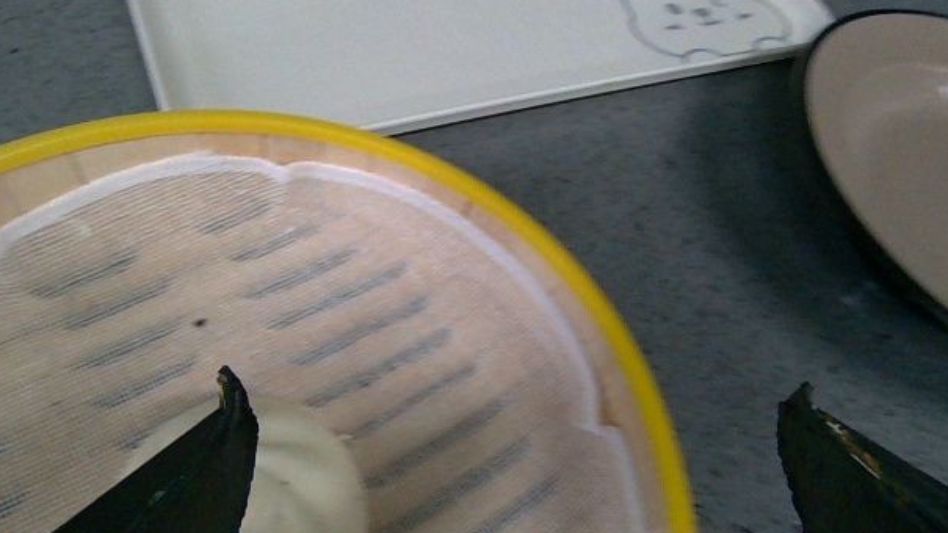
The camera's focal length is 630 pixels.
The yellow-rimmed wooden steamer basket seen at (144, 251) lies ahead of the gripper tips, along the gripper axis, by 9.3 cm.
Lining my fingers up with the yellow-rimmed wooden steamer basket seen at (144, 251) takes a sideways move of 10.3 cm left.
